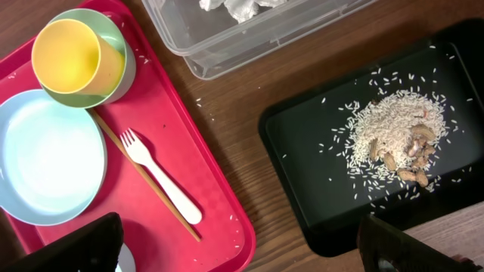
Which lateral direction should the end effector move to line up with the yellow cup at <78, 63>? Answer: left
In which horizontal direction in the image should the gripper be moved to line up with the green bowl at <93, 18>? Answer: left
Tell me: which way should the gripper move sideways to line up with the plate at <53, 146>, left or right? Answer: left
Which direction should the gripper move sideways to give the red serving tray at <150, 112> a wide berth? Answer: right
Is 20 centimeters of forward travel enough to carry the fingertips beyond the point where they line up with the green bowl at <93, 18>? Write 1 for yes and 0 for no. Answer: 0
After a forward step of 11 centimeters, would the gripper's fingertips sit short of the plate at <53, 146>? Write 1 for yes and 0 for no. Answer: 1
